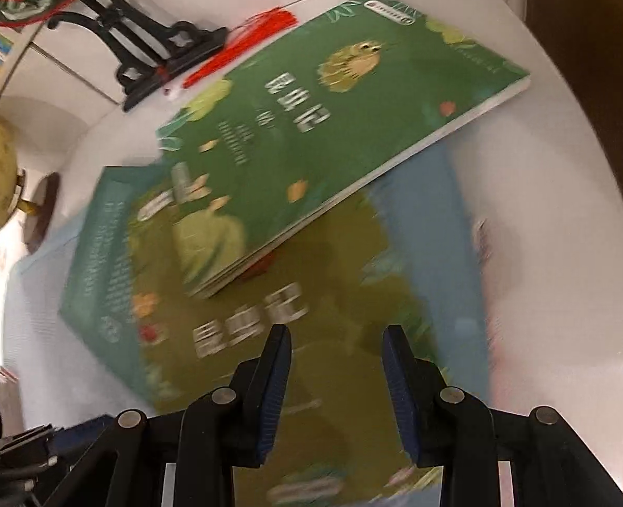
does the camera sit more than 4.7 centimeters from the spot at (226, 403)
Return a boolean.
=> true
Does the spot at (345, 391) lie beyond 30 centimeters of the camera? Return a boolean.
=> false
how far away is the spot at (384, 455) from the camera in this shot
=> 11.4 centimeters
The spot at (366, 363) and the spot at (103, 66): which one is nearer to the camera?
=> the spot at (366, 363)
